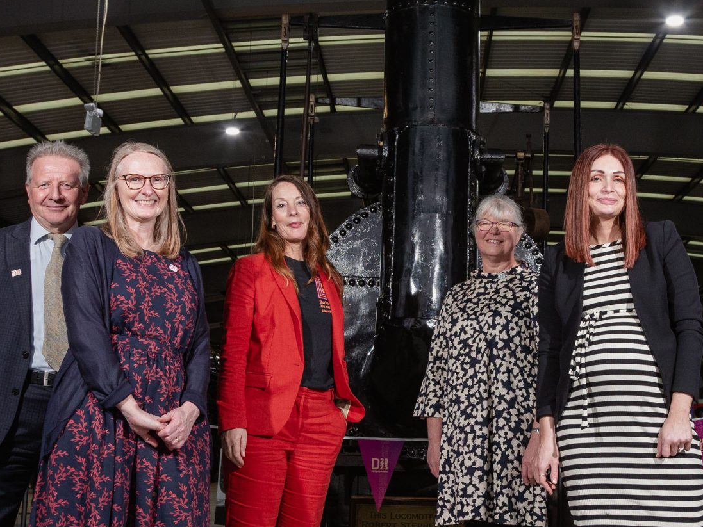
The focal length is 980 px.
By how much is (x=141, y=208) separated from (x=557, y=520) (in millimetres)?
2728

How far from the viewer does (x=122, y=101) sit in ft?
59.3

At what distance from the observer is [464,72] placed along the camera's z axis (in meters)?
4.99

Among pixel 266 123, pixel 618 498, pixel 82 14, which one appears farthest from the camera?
pixel 266 123

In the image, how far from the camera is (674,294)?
2.88m

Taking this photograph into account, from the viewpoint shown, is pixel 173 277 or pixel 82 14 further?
pixel 82 14

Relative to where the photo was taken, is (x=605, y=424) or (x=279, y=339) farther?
(x=279, y=339)

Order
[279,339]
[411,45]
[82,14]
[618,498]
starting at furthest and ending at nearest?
[82,14], [411,45], [279,339], [618,498]

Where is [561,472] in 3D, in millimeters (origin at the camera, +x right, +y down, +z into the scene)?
(649, 645, 2985)

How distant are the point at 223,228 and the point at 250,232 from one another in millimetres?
1009

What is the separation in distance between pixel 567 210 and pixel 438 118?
1.96 m

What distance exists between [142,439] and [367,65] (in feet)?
49.0

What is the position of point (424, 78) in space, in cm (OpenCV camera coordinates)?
(38, -94, 495)

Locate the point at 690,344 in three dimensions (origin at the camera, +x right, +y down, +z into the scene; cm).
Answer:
(100, 24, 282)

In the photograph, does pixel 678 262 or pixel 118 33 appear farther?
pixel 118 33

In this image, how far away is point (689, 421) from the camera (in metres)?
2.72

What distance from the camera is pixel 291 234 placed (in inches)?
142

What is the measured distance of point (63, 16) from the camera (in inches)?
529

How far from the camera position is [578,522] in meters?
2.84

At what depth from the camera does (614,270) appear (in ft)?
9.67

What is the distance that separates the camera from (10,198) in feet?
74.0

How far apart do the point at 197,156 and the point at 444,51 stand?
1463 centimetres

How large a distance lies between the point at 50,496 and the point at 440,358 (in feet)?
4.89
